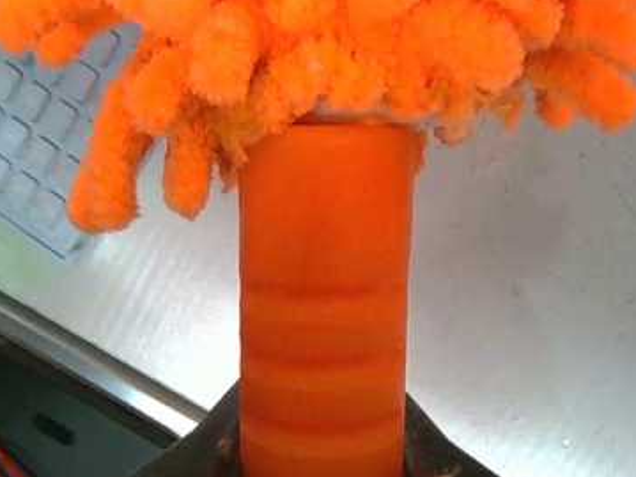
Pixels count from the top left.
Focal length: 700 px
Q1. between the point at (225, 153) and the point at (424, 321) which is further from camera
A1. point at (424, 321)

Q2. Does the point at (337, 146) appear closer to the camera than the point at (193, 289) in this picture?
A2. yes

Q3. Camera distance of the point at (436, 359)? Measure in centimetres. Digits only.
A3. 22.6

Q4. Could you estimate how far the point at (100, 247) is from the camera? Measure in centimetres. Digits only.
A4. 23.9

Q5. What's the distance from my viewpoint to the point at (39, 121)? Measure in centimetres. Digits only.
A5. 22.4

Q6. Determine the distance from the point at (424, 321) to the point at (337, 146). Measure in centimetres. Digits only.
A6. 14.9

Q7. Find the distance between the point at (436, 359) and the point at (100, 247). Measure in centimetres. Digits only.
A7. 11.9

